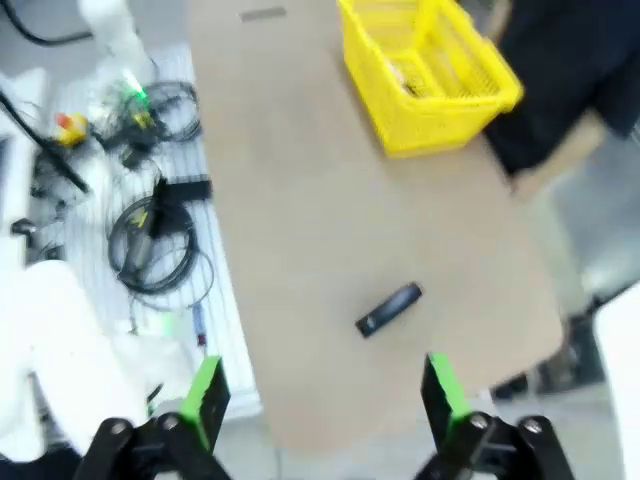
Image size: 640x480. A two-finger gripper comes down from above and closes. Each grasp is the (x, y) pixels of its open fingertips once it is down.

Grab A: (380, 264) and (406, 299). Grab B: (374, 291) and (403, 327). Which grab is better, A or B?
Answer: B

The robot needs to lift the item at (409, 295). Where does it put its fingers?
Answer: [[378, 298], [396, 323]]

